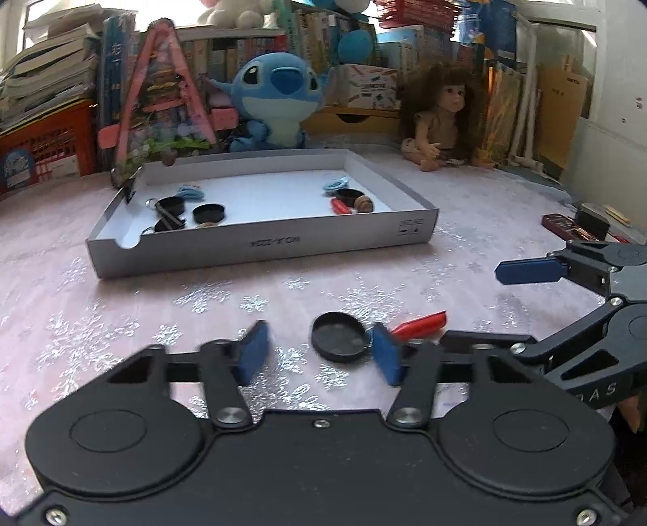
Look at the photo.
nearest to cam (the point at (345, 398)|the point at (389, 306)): the point at (345, 398)
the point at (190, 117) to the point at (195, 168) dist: 8.3 cm
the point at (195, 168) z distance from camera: 38.6 cm
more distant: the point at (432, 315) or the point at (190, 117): the point at (190, 117)
